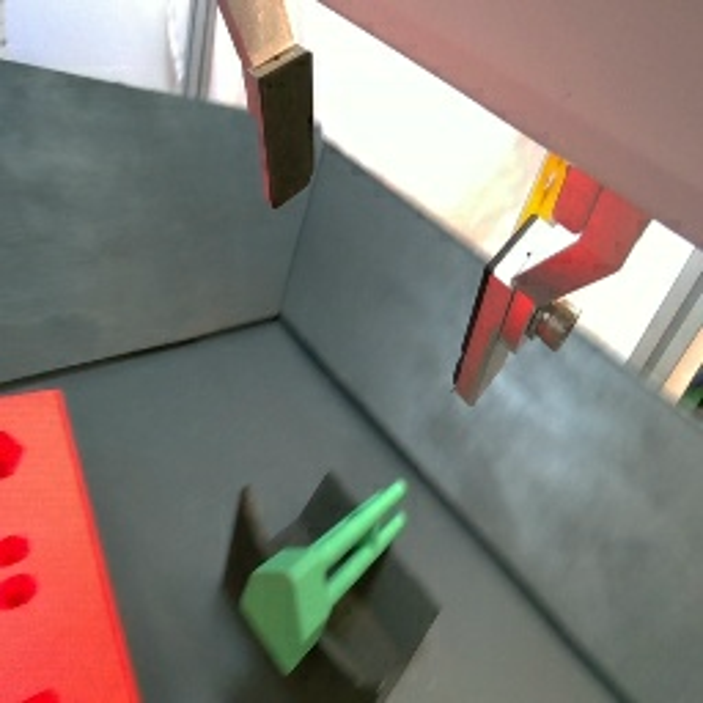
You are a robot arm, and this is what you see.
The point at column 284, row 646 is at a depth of 8.9 inches.
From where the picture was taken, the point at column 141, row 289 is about 17.1 inches away.
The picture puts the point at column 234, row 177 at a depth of 20.7 inches.
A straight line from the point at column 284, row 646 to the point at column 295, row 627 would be 0.5 inches long.
